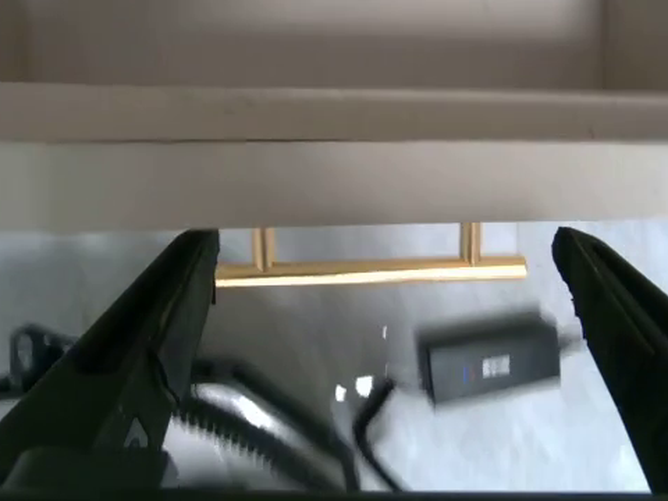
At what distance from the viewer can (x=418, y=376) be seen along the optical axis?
72.2cm

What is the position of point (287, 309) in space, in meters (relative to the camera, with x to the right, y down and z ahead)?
(-0.069, 0.089, 0.687)

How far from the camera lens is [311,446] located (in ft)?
1.571

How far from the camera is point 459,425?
74.5 centimetres

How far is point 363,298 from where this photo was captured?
69.2 centimetres

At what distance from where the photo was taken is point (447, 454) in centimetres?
75.4

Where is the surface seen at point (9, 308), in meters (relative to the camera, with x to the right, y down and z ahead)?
(-0.441, 0.079, 0.636)

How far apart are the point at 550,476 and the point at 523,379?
21.4 cm

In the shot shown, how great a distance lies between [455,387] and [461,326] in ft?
0.316

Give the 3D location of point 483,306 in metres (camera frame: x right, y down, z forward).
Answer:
(0.237, 0.089, 0.707)

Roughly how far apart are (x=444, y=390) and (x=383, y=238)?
0.869ft

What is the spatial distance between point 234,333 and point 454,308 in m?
0.339

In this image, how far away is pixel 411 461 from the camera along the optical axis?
751 mm

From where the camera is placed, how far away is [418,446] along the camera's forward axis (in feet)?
2.448

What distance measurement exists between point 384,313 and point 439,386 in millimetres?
143

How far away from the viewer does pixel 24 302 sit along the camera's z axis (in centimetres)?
63.7

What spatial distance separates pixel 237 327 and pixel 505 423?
47.2cm

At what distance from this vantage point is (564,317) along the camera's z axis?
72.3 centimetres
